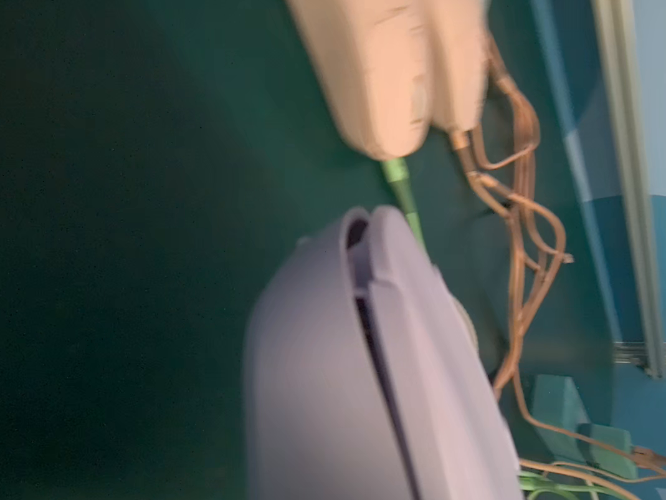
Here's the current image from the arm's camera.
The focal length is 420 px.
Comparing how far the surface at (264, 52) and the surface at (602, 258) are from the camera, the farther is the surface at (602, 258).
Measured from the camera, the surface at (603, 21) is 16.0 inches away.
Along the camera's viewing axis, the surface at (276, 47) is 6.3 inches out.
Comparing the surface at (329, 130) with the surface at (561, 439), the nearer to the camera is the surface at (329, 130).
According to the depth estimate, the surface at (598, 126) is 19.6 inches from the camera.
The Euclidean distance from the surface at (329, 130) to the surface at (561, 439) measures 13.4 inches.
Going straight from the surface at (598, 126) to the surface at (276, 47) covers 19.9 inches.
